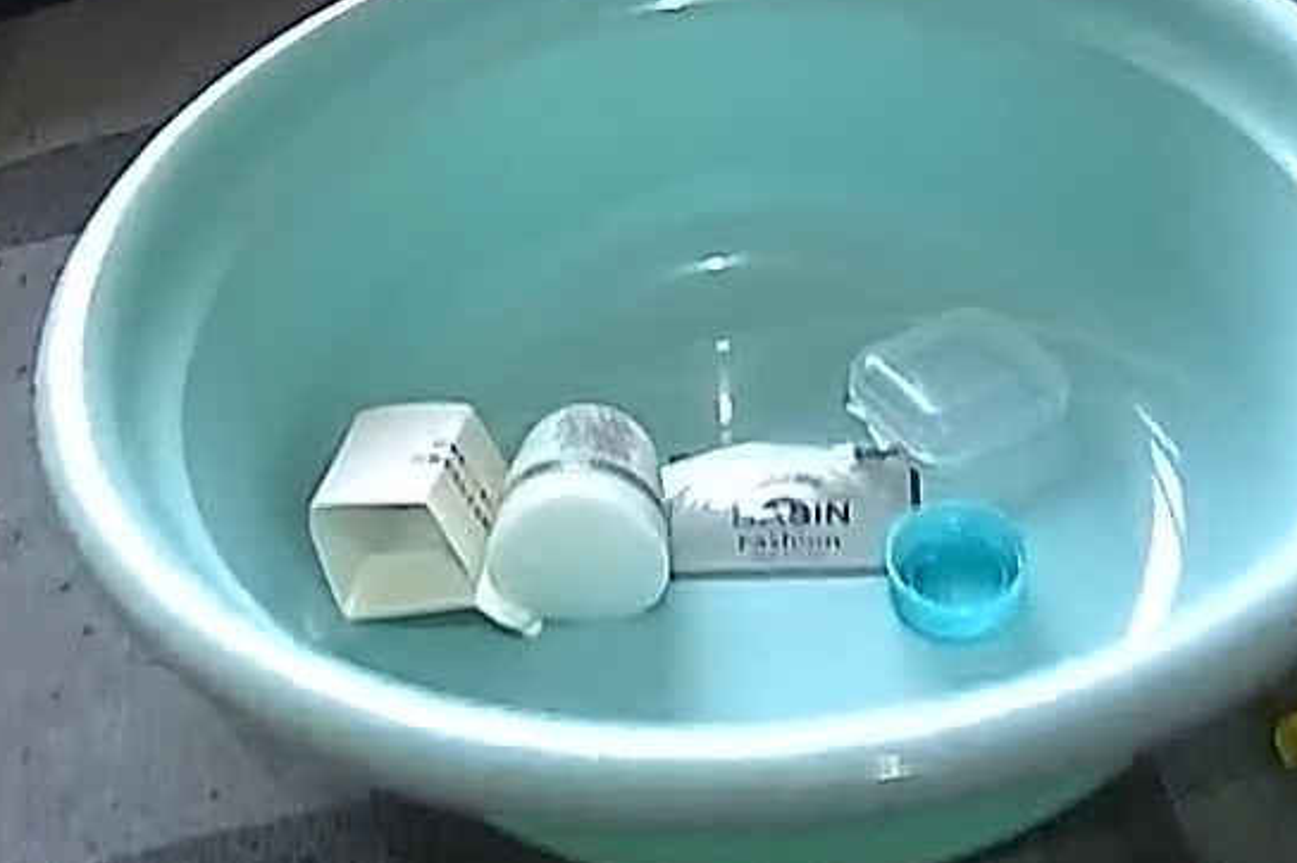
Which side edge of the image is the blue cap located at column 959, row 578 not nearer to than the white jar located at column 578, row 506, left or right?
Left.
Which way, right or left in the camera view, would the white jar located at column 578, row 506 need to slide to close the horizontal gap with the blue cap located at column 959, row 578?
Right.
